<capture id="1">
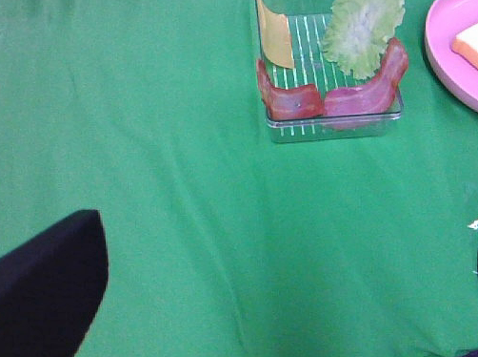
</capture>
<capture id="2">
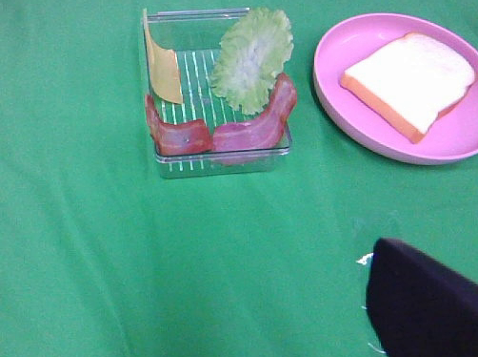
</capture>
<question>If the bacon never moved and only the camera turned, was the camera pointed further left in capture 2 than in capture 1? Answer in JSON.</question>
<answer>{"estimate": "no"}</answer>
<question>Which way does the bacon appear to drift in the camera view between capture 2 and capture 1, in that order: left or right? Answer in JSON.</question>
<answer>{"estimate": "right"}</answer>
